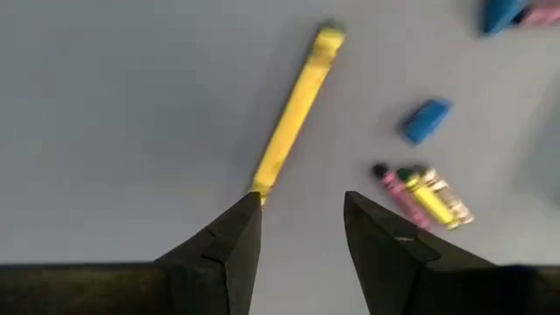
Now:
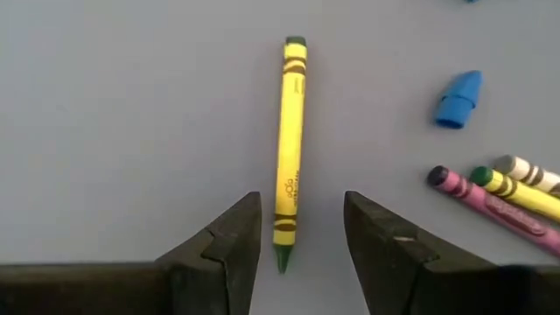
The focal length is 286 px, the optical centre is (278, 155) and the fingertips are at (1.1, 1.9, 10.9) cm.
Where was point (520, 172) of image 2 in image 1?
[428, 177]
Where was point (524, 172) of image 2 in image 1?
[430, 178]
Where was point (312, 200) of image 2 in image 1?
[286, 175]
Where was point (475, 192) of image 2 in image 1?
[398, 186]
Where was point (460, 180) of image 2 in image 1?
[395, 177]
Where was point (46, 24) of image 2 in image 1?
out of view
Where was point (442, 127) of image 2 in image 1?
[402, 138]
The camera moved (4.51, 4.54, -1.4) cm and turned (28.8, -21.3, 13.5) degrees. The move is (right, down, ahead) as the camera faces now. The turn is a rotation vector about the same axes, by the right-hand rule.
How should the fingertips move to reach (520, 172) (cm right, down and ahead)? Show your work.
Match in image 1: (428, 177)
Lens distortion: small
Corrected for the turn = (428, 177) rotated by (-28.8, 21.3, -13.5) degrees = (686, 306)
Shift in x = 686 - 520 = 166 px
Pixels from centre = 686 - 278 = 408 px
Depth = (focal length × move right - pixels from centre × move ahead) / shift = (286 × 4.51 - 408 × (-1.4)) / 166 = (1289.86 - (-571.2)) / 166 = 1861.06 / 166 = 11.2 cm
Right of the camera = (x - centre x) × depth / focal length = (520 - 278) × 11.2 / 286 = 9.5 cm
Down from the camera = (y - centre y) × depth / focal length = (172 - 155) × 11.2 / 286 = 0.7 cm
Offset = (right, down, depth) - fingertips = (9.5, 0.7, 11.2) - (1.1, 1.9, 10.9) = (8.4, -1.2, 0.3) cm
Between the fingers? no
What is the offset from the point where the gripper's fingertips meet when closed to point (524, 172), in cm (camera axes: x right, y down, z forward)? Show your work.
Match in image 1: (430, 178)
Lens distortion: small
Corrected for the turn = (430, 178) rotated by (-28.8, 21.3, -13.5) degrees = (692, 307)
Shift in x = 692 - 524 = 168 px
Pixels from centre = 692 - 278 = 414 px
Depth = (focal length × move right - pixels from centre × move ahead) / shift = (286 × 4.51 - 414 × (-1.4)) / 168 = (1289.86 - (-579.6)) / 168 = 1869.46 / 168 = 11.1 cm
Right of the camera ≈ 9.7 cm
Down from the camera ≈ 0.7 cm
Offset = (right, down, depth) - fingertips = (9.7, 0.7, 11.1) - (1.1, 1.9, 10.9) = (8.6, -1.2, 0.2) cm
Between the fingers? no
